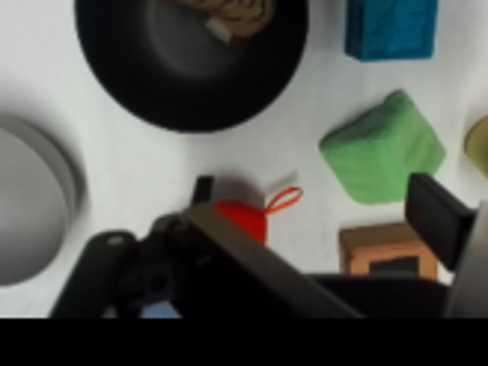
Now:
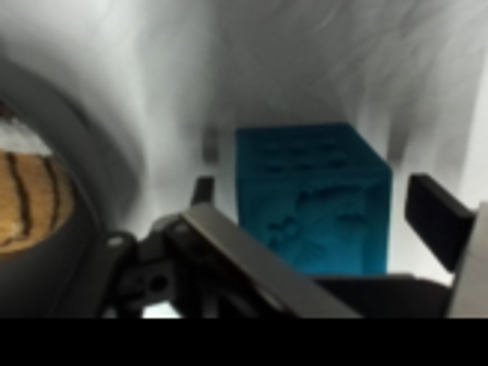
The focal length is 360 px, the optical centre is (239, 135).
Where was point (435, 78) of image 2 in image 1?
out of view
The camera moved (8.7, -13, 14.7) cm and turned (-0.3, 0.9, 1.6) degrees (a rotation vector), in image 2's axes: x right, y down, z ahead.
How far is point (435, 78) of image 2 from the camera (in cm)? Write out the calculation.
Match in image 1: out of view, so can't triangulate
Depth by eye ≈ 16.5 cm
